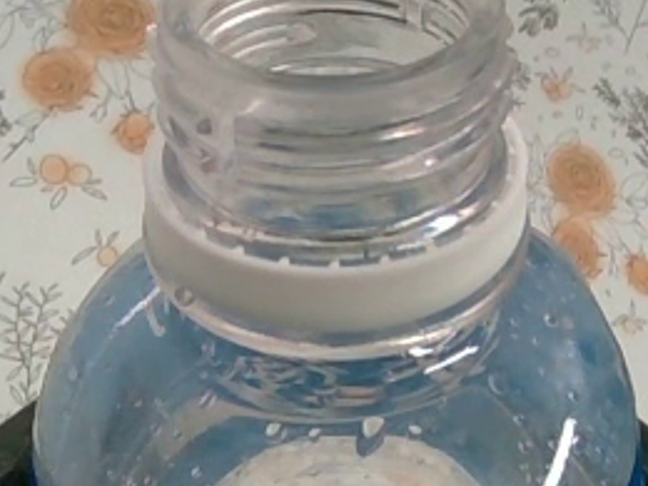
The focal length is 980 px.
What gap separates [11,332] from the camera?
0.36 m

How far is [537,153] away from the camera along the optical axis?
19.09 inches

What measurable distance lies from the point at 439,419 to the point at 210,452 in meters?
0.02

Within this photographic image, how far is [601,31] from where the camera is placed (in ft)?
1.76

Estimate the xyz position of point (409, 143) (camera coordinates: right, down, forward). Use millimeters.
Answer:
(7, -8, 74)

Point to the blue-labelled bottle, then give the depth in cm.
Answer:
(337,409), 8.6 cm

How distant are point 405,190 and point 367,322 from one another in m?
0.01

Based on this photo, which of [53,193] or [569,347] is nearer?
[569,347]

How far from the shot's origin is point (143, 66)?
42.6 centimetres

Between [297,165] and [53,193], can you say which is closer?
[297,165]

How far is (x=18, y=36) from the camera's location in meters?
0.41

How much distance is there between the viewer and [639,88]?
52.9cm

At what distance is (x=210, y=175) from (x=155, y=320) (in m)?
0.02

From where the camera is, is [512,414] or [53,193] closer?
[512,414]

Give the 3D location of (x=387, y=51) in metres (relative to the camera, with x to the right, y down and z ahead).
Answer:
(0.005, -0.016, 0.084)

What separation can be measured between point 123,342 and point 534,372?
4.0cm

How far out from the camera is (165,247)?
0.08m

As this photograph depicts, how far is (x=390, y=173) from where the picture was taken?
0.07 m
